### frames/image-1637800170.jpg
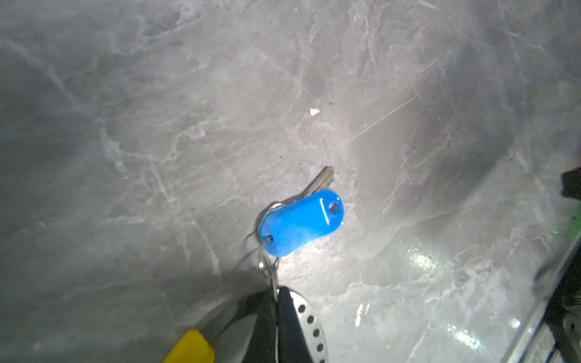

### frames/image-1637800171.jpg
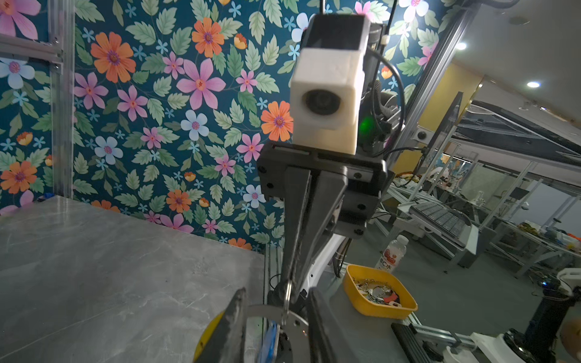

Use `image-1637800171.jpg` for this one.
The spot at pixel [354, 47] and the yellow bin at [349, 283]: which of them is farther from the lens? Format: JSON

{"value": "yellow bin at [349, 283]"}

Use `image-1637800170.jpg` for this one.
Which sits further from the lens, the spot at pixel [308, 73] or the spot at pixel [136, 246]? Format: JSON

{"value": "spot at pixel [308, 73]"}

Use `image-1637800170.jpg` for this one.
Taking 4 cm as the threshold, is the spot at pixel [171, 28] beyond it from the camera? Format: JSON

{"value": true}

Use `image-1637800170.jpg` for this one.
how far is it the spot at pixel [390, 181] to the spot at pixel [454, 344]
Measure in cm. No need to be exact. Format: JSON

{"value_cm": 12}

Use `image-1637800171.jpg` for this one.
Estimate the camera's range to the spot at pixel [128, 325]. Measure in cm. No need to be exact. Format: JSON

{"value_cm": 42}

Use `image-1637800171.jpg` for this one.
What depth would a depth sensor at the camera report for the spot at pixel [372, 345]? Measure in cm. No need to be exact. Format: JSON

{"value_cm": 58}

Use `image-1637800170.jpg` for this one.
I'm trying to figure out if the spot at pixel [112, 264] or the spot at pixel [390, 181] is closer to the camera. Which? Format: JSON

{"value": "spot at pixel [112, 264]"}

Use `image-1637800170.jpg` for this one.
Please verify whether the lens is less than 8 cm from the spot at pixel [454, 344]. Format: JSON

{"value": false}

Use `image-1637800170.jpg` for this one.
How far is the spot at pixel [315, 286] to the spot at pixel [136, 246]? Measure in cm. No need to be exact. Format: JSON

{"value_cm": 9}

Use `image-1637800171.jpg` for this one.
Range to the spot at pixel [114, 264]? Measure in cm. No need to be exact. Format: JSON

{"value_cm": 52}

